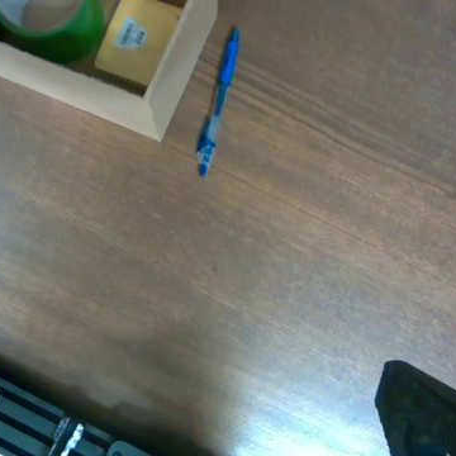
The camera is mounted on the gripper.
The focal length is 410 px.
What is the two-direction offset between the gripper axis and the cardboard box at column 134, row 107 in mm? Roughly is fine. Answer in JSON. Count left and up as positive. Answer: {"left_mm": 39, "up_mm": 24}
Does the blue pen lie on the left-hand or right-hand side of the gripper? Answer in JSON. Answer: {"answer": "right"}
Does the TCP fall short of the blue pen after 200 millimeters along its heading? Answer in JSON. Answer: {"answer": true}
What distance along the pointing axis separates the jaws from the cardboard box in mm? Roughly is fine. Answer in JSON. Answer: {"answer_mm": 250}
